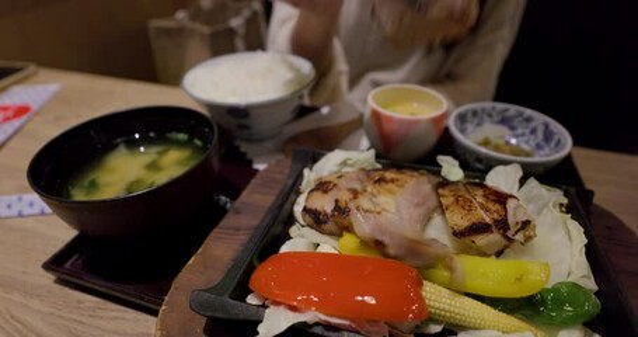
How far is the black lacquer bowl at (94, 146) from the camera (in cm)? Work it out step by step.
Opposite edges: (28, 184), (218, 150)
Physical size ≈ 12.1 cm
Size in pixels = √((218 − 28)² + (184 − 150)²) = 193 px
Focal length ≈ 440 px
Depth = focal length × physical size / size in pixels = 440 × 12.1 / 193 = 27.6 cm
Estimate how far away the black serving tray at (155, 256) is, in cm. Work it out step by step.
Opposite edges: (55, 276), (248, 160)
Physical size ≈ 13.8 cm
Size in pixels = √((248 − 55)² + (276 − 160)²) = 225 px
Depth = focal length × physical size / size in pixels = 440 × 13.8 / 225 = 27.0 cm
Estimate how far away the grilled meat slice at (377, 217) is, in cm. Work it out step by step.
Opposite edges: (301, 210), (439, 209)
Physical size ≈ 7.7 cm
Size in pixels = √((439 − 301)² + (210 − 209)²) = 138 px
Depth = focal length × physical size / size in pixels = 440 × 7.7 / 138 = 24.6 cm
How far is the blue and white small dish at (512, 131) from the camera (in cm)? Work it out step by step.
Opposite edges: (448, 131), (572, 140)
Physical size ≈ 10.7 cm
Size in pixels = √((572 − 448)² + (140 − 131)²) = 124 px
Depth = focal length × physical size / size in pixels = 440 × 10.7 / 124 = 38.0 cm
